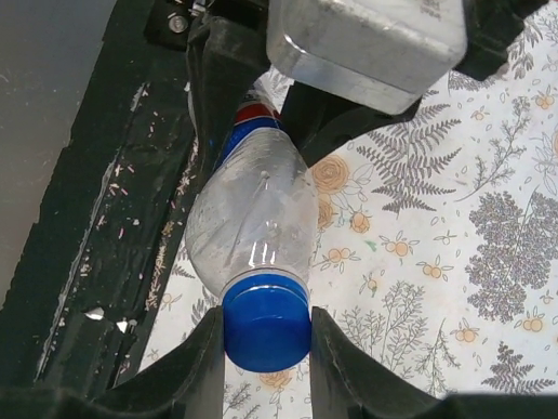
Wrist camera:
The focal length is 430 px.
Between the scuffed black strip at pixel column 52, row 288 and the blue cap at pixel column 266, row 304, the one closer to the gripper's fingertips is the blue cap.
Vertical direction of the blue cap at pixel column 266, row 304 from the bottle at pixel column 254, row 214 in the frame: down
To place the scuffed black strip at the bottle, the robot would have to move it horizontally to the right in the image.
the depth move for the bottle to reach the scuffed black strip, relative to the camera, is farther
